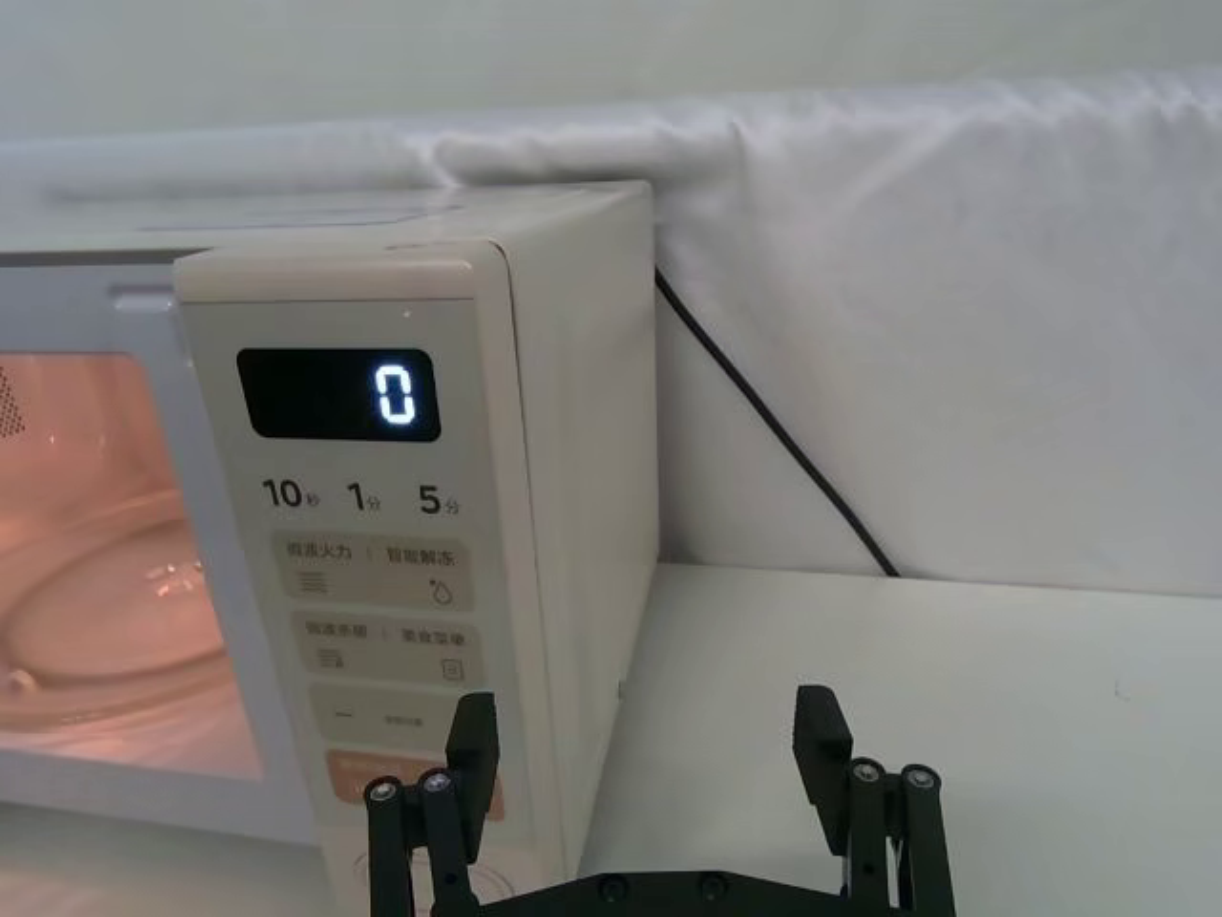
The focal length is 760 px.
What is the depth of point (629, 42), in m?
0.510
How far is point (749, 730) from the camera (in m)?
0.376
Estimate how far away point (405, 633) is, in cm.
21.1
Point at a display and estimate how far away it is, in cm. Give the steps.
Pixel: (338, 392)
Endpoints: (338, 348), (338, 440)
Size in pixels = 440 - 348 = 92 px
Actual size ≈ 2.4 cm
Depth = focal length · actual size / size in pixels = 760 · 2.4 / 92 = 19.8 cm
